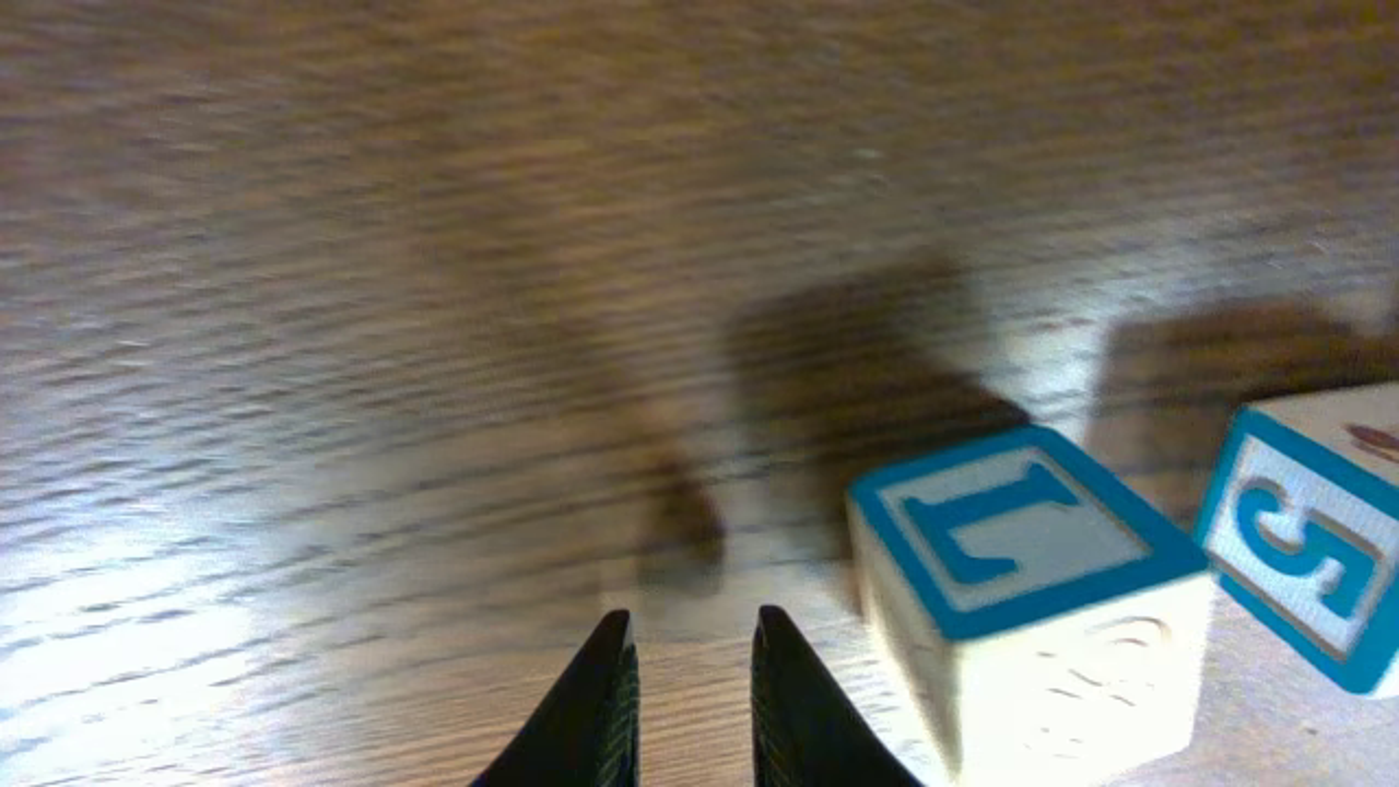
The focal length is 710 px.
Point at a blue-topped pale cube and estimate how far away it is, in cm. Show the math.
Location: (1299, 514)
Edge pixels: (1297, 396), (1297, 650)
Size in the image = 650 - 396 = 254 px
Real size: about 3.6 cm
Distance = focal length * real size / size in the image = 710 * 3.6 / 254 = 10.1 cm
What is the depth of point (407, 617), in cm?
9.6
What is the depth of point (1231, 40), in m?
0.080
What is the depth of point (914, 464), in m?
0.096
